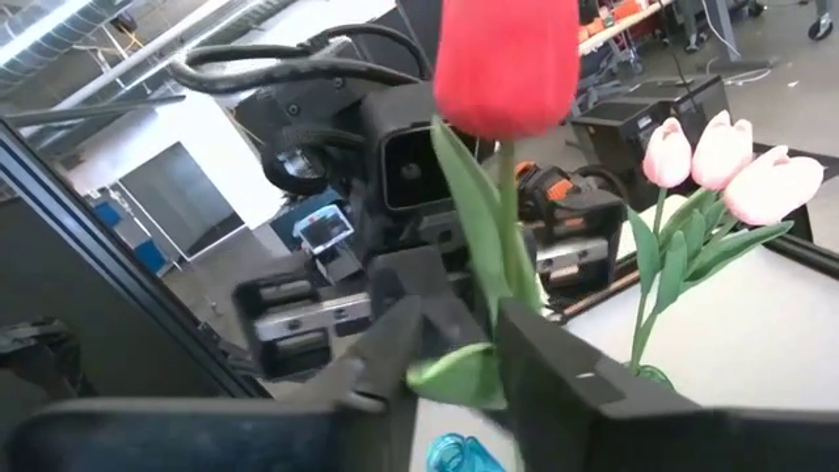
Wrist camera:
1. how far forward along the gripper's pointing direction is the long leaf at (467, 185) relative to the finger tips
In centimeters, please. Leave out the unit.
1.5
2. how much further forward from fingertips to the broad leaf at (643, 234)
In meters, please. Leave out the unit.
0.209
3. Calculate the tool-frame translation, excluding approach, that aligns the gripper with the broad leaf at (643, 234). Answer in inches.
right by 6.3, down by 2.2
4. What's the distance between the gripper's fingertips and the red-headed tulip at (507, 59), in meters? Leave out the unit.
0.060
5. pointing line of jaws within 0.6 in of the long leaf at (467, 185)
no
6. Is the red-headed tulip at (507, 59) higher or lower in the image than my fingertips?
higher
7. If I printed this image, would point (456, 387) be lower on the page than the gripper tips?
yes
